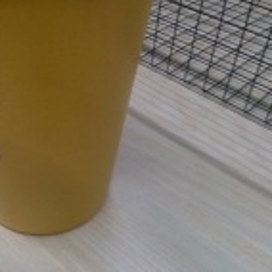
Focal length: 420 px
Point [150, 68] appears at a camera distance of 0.28 m.
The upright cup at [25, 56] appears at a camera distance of 0.10 m.
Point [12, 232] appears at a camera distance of 0.17 m.
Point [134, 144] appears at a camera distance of 0.22 m.
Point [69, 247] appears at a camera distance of 0.17 m.
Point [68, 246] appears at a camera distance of 0.17 m.
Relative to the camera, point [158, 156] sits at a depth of 0.21 m.
